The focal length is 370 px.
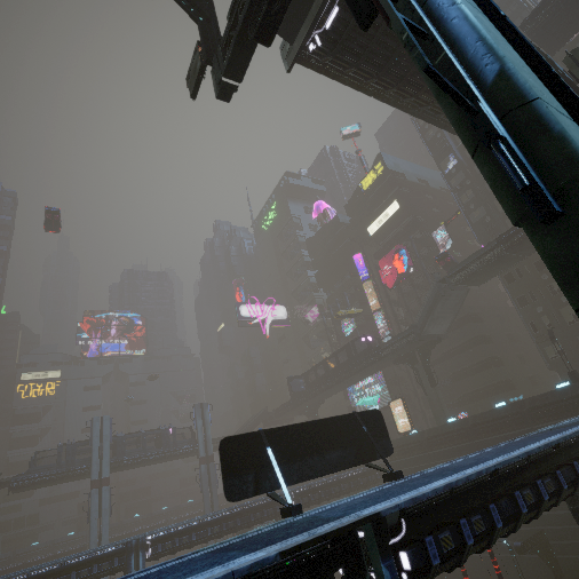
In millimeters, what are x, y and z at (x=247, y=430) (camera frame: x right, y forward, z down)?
(-6910, 64146, 24203)

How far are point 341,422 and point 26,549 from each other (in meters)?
90.1

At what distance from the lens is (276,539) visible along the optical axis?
26.4 feet

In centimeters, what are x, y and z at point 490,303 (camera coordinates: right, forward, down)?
(3028, 5303, 214)

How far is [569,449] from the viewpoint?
12.6 meters

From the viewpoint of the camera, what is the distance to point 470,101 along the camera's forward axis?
334cm

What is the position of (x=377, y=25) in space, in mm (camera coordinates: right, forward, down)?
(3579, 14348, -10688)

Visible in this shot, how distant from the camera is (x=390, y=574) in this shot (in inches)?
309

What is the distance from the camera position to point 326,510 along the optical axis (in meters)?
10.6

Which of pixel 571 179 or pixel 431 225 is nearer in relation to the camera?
pixel 571 179

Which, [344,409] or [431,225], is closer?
[431,225]

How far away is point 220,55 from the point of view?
12.1m

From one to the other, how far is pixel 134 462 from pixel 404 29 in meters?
62.3

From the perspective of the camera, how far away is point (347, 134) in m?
68.6

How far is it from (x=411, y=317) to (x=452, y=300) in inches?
491

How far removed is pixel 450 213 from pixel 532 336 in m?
30.5

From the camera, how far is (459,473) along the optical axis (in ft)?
33.9

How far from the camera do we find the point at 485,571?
32.0 metres

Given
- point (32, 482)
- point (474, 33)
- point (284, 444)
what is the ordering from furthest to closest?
1. point (32, 482)
2. point (284, 444)
3. point (474, 33)

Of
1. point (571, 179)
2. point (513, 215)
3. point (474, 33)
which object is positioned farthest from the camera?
point (474, 33)

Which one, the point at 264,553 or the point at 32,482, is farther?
the point at 32,482

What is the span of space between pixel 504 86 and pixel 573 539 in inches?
1421

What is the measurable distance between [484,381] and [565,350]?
10.4m
